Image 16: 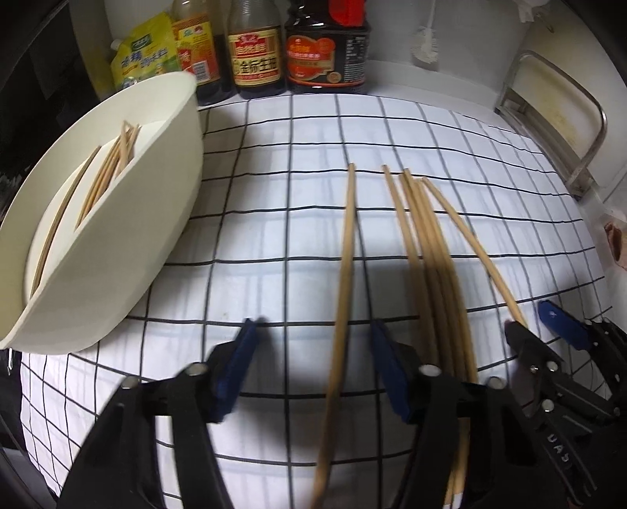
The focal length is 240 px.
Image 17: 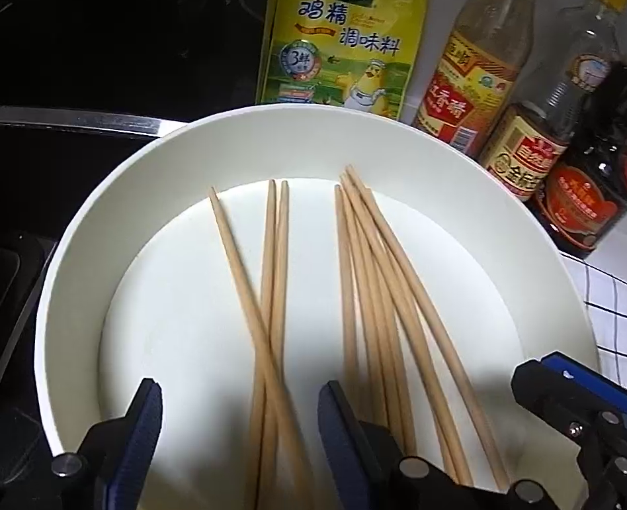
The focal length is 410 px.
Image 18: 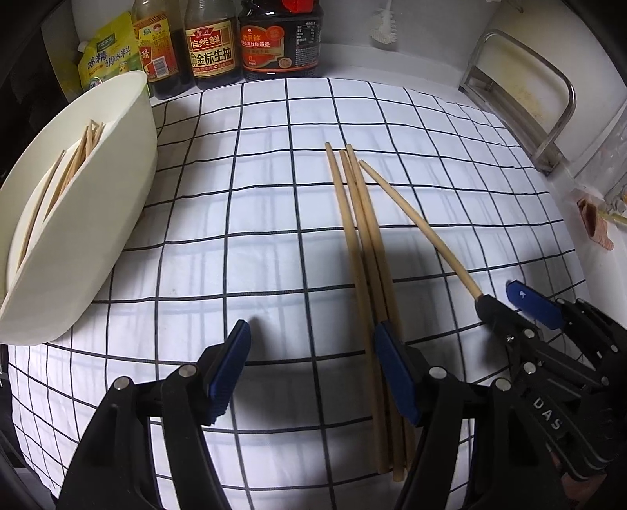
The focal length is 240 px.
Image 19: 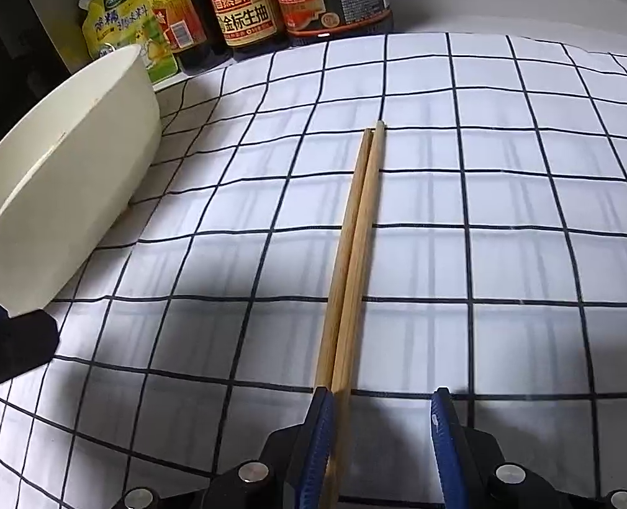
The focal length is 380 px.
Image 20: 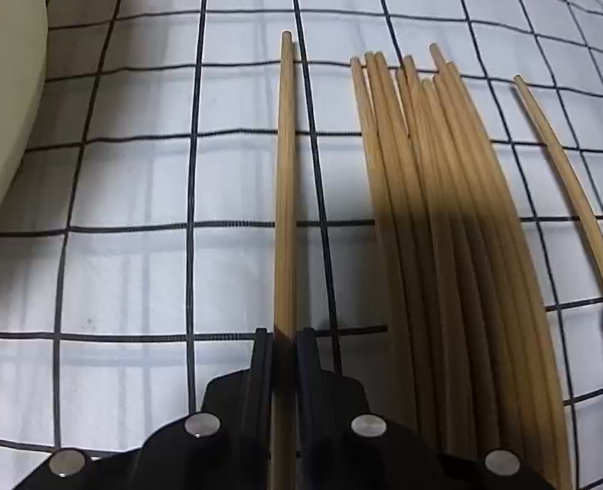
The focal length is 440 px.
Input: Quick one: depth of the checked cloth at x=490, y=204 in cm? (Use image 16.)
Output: Along the camera's viewing axis, the checked cloth at x=490, y=204 is 16.9 centimetres out.
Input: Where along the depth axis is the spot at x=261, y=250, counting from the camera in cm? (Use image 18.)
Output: From the lens, the spot at x=261, y=250 is about 14.4 centimetres away.
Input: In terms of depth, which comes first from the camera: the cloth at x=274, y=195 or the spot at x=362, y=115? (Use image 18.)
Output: Of the two, the cloth at x=274, y=195 and the spot at x=362, y=115, the one nearest the camera is the cloth at x=274, y=195.
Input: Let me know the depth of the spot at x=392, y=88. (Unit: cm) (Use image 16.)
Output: The camera is separated from the spot at x=392, y=88 by 27.5 centimetres.
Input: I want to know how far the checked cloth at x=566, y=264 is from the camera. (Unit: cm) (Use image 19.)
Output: From the lens, the checked cloth at x=566, y=264 is about 13.6 centimetres away.
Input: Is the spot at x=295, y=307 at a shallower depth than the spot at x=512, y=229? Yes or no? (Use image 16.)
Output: Yes.
